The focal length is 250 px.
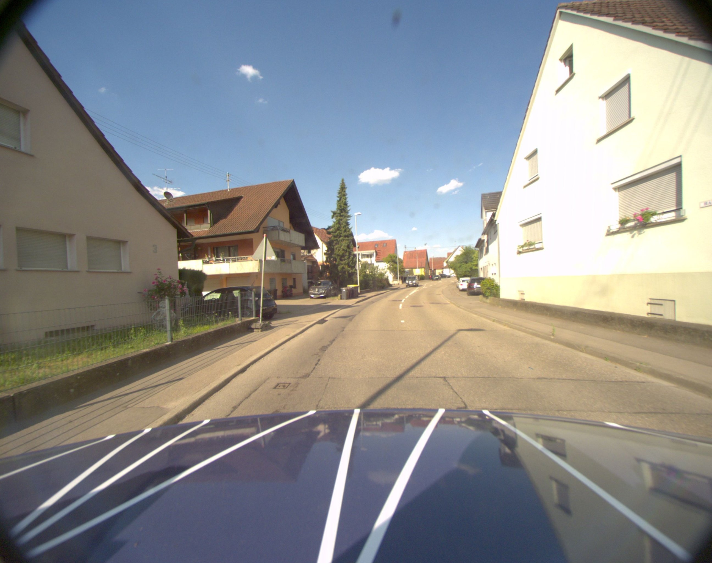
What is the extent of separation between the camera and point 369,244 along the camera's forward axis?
67.9m

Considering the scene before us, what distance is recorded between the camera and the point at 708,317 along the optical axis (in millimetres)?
4704

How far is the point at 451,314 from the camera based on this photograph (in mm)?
15713

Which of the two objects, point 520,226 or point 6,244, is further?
point 520,226

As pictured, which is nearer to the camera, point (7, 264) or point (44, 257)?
point (7, 264)

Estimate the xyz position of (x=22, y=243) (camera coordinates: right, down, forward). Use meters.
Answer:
(-8.01, -0.96, 5.97)

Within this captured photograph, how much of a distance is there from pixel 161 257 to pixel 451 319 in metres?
13.2

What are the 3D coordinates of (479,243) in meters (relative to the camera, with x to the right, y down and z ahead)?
(14.75, -4.89, 30.17)

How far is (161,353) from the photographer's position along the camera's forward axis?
15.4ft

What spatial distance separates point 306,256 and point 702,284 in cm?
3622

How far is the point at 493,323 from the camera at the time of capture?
11004 mm

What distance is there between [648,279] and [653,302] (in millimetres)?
526

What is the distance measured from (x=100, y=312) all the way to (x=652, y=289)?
556 inches

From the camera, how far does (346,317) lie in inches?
463

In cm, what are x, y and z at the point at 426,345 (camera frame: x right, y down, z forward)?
(224, 197, 813)

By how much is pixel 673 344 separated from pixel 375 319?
10794 mm

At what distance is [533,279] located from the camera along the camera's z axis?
389 inches

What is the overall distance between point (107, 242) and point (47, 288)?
1828mm

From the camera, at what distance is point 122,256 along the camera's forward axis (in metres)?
7.88

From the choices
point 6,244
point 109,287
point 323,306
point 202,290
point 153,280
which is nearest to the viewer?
point 6,244

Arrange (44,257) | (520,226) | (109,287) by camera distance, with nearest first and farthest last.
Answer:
(44,257)
(109,287)
(520,226)

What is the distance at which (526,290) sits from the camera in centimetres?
1031

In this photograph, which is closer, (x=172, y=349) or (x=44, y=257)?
(x=172, y=349)
